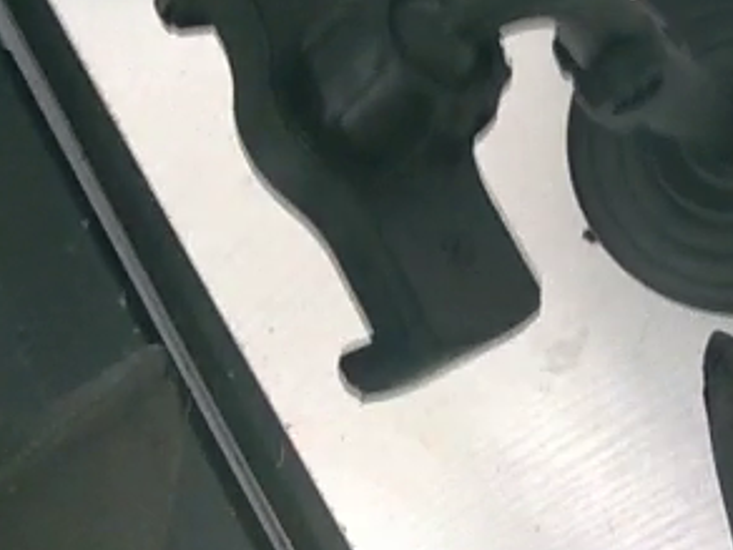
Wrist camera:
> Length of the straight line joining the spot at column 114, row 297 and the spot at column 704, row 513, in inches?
Roughly 10.0 in.
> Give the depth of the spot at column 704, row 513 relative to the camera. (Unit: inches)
Looks like 12.0 in.
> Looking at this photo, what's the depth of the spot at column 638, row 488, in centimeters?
31.5 cm or so.
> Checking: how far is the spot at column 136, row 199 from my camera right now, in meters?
0.423 m.
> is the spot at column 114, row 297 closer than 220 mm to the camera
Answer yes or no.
no
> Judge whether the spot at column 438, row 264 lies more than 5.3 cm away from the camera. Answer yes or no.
yes
